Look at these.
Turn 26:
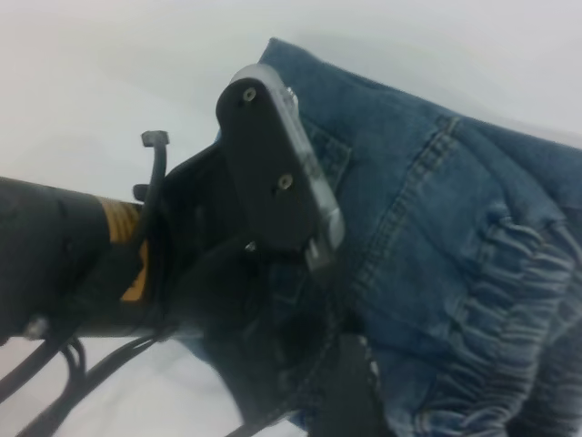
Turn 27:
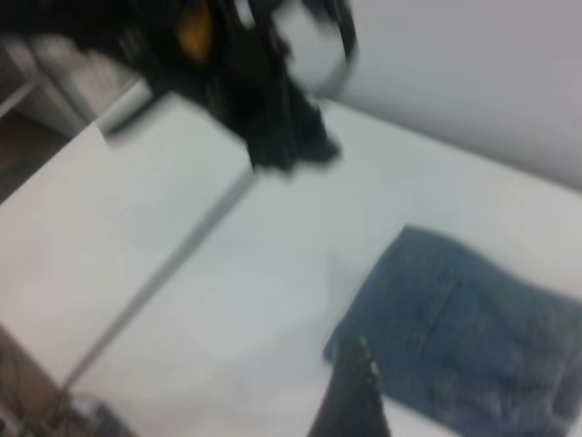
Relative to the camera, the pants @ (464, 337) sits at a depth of 61.1 cm.
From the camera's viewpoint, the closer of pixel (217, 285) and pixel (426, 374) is pixel (426, 374).
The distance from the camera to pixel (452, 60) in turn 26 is 36.0 cm.
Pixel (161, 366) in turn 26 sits 40.5 cm from the camera.
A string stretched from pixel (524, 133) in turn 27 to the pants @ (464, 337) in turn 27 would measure 31.9 cm.
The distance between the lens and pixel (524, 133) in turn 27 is 76.3 cm.
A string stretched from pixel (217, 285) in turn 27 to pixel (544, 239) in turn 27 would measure 43.0 cm.
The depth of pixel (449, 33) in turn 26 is 36.4 cm.
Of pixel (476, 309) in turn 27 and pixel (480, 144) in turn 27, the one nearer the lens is pixel (476, 309) in turn 27.
